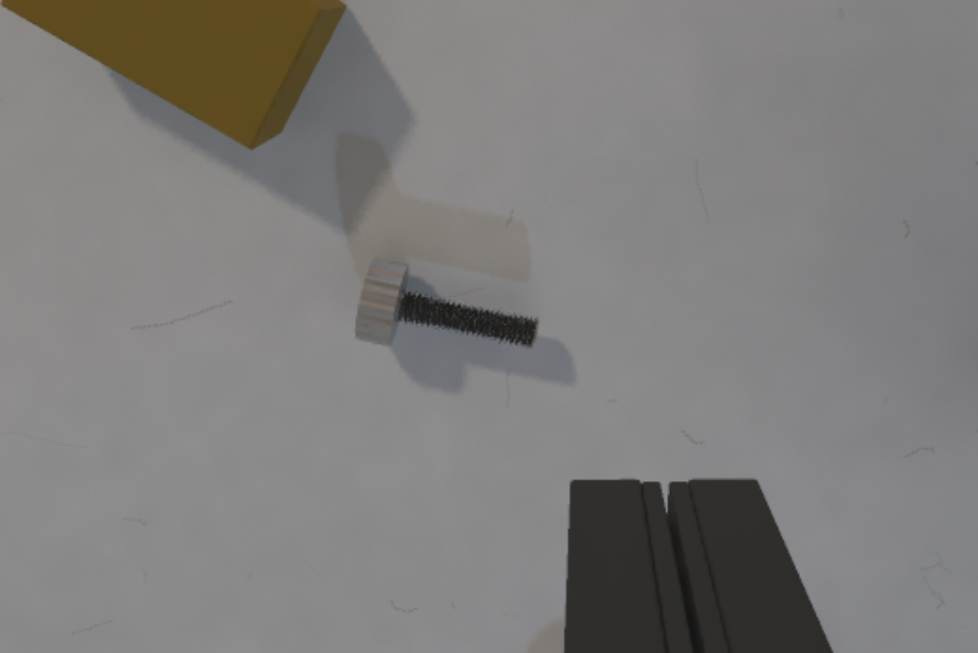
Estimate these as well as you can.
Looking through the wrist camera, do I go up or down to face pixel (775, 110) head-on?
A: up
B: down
A
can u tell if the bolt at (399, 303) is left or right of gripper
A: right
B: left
B
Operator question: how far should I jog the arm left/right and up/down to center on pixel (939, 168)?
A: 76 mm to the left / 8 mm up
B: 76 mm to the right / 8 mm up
B
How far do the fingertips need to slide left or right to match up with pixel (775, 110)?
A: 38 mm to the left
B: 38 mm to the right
B
